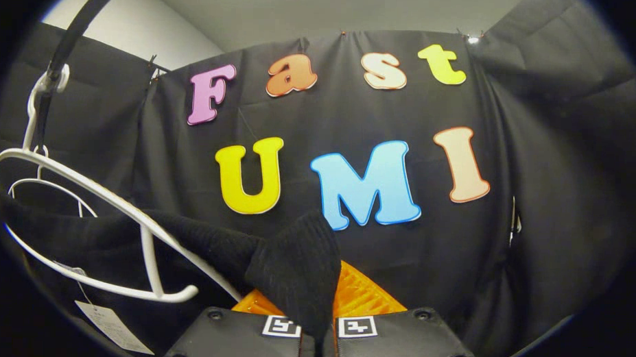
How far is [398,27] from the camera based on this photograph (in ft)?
6.388

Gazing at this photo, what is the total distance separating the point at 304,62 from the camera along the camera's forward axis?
2.813 feet

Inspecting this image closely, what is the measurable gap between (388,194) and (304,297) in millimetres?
636

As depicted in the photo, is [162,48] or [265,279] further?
[162,48]

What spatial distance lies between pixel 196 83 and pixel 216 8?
5.478 ft

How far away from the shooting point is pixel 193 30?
170.5cm

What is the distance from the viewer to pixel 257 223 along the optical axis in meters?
0.738

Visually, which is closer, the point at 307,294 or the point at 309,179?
the point at 307,294

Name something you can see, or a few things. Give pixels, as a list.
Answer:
- paper tag [113, 327]

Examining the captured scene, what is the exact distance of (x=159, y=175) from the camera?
0.798m

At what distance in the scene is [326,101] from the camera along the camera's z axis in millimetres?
796

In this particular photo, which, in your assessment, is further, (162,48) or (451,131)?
(162,48)

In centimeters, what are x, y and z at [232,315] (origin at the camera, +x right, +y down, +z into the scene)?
(-3.4, 6.3, 6.7)

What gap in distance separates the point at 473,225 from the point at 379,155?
436mm

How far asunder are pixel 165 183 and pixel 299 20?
2.410m

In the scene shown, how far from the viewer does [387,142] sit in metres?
0.711

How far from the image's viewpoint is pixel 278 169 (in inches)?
30.34

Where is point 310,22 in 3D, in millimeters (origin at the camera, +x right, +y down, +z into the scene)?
(-97, -2054, 1950)
